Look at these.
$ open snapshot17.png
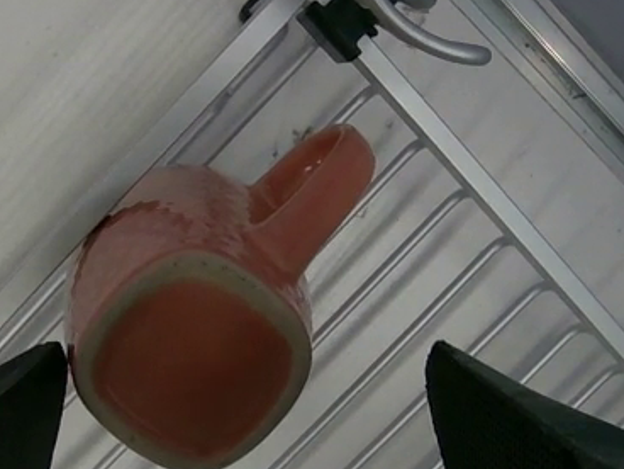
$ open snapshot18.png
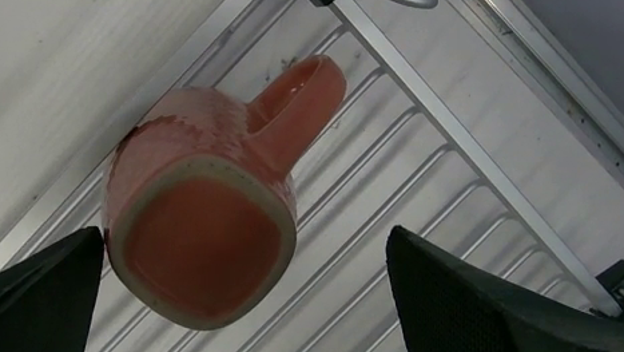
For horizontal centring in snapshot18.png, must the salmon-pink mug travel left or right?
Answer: right
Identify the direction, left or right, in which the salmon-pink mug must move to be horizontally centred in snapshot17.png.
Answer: right
